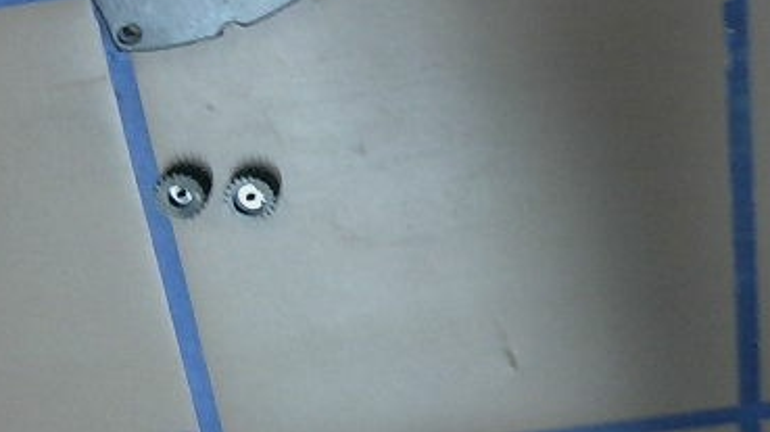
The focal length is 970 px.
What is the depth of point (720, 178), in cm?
39.7
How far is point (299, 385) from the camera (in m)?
0.431
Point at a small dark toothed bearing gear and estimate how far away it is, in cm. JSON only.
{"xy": [186, 184], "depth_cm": 38.9}
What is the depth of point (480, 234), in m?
0.407
